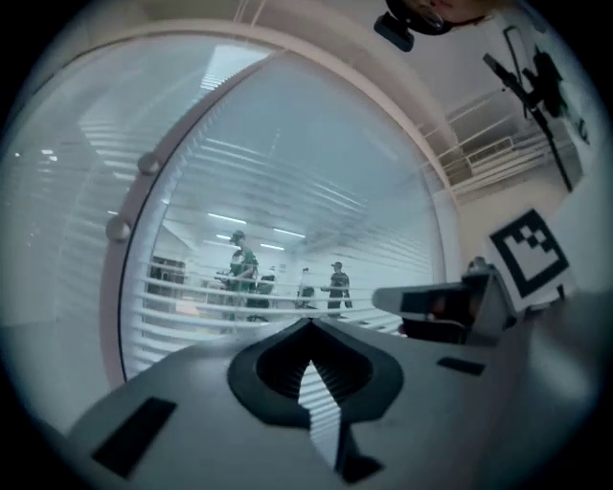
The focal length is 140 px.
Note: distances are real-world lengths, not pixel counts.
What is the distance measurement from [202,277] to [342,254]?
10.06 inches

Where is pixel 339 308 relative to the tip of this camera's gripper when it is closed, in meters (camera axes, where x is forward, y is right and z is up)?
(0.163, 0.055, -0.074)

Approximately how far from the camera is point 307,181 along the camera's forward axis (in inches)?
11.42

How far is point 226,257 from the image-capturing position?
19.5 centimetres

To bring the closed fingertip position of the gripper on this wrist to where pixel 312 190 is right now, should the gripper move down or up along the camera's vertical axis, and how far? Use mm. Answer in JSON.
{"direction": "up", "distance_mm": 168}

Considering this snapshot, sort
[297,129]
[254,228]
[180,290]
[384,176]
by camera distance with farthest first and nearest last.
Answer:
[384,176] > [297,129] > [254,228] > [180,290]

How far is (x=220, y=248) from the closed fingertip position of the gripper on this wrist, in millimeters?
166

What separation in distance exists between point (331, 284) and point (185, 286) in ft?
0.802

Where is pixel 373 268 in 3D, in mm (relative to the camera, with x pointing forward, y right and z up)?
(339, 162, -58)

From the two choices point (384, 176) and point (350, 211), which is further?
point (384, 176)

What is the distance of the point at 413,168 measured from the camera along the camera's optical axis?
67.1cm

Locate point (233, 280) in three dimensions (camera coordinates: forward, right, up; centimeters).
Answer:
(19.4, -10.9, -5.2)

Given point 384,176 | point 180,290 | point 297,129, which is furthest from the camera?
point 384,176

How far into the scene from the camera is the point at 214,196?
0.650 feet

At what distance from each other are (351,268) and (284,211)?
0.182 metres

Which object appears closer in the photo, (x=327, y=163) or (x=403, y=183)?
(x=327, y=163)

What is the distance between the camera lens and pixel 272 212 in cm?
24.2

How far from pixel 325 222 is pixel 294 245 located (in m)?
0.085

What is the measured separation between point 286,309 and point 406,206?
581 millimetres

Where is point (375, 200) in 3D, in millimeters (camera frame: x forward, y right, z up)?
(398, 203, 135)

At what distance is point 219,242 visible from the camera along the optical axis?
19.3 cm

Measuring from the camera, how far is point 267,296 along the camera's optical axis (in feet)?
0.702

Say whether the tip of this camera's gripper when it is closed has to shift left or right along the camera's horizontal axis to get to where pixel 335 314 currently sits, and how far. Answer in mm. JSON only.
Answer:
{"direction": "right", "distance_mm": 47}

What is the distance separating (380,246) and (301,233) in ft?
0.782

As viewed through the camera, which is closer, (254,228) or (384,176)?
(254,228)

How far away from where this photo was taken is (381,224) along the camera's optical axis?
38.9 cm

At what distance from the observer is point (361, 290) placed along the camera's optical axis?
12.12 inches
